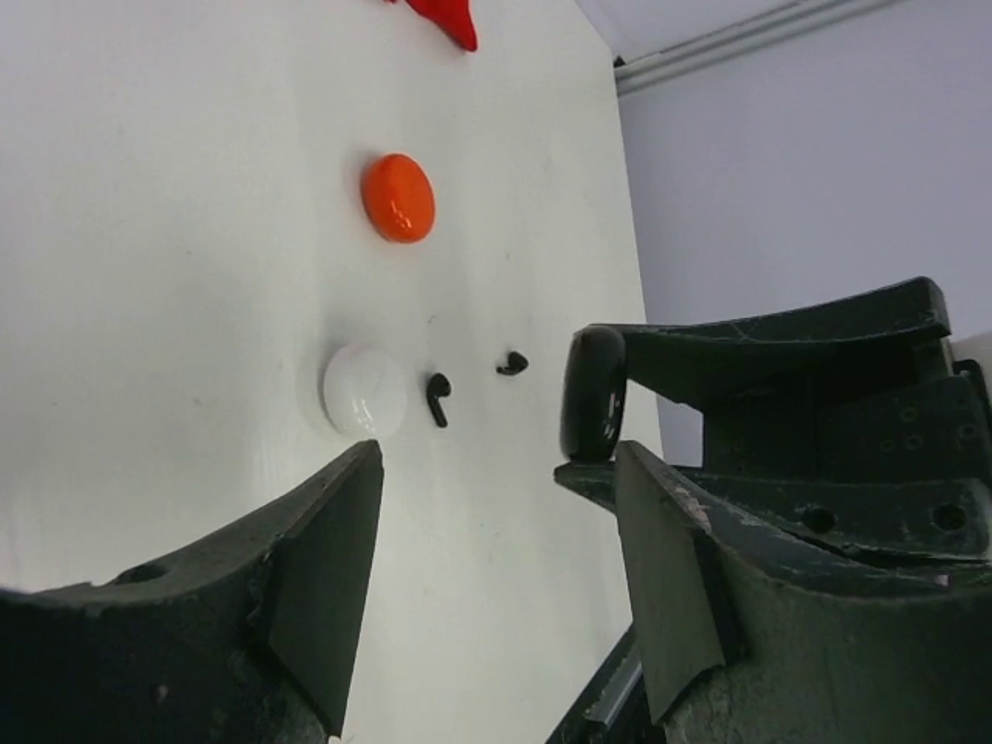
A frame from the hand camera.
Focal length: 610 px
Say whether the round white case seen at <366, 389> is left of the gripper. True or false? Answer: True.
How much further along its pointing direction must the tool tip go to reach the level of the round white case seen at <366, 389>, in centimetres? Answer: About 9.2 centimetres, forward only.
